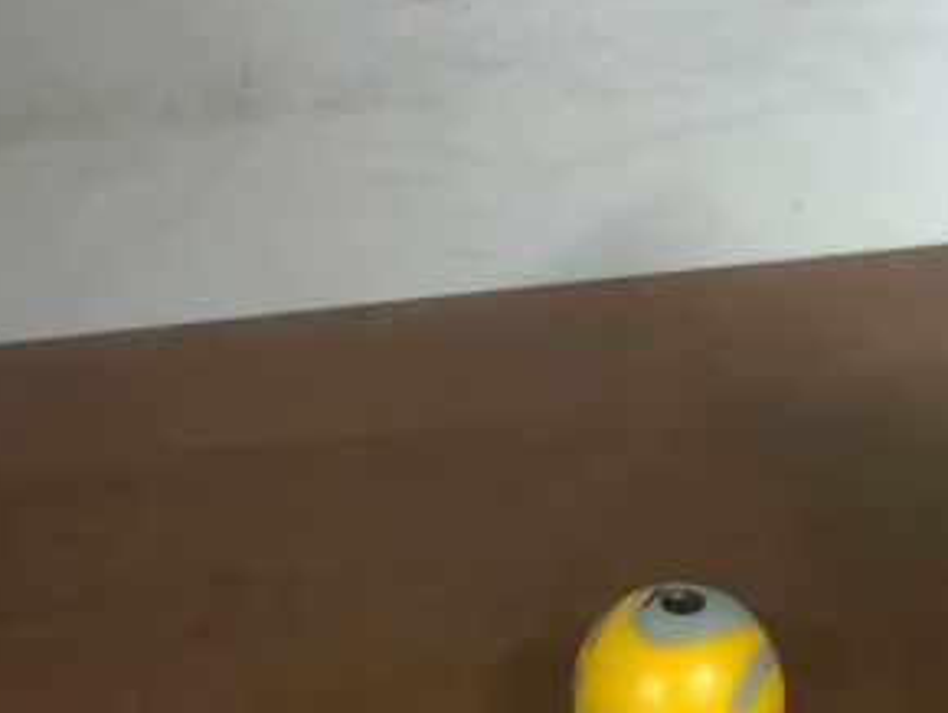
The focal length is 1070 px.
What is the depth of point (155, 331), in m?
0.619
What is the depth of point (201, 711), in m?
0.348
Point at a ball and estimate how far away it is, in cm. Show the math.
Location: (678, 675)
Edges: (576, 690), (782, 690)
Apparent span = 782 - 576 = 206 px
Actual span ≈ 5.5 cm
Distance = focal length · actual span / apparent span = 1070 · 5.5 / 206 = 28.6 cm
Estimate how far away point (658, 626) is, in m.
0.278
